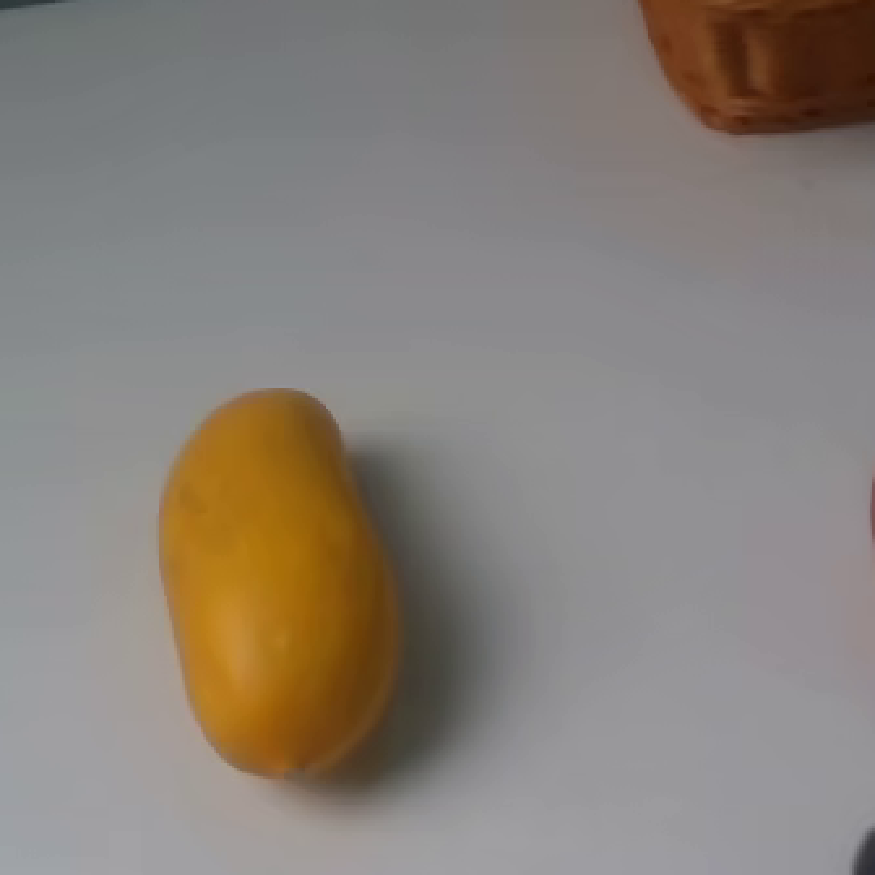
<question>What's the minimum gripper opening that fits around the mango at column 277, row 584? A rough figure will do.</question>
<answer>6 cm</answer>
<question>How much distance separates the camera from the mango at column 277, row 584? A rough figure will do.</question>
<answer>39 cm</answer>
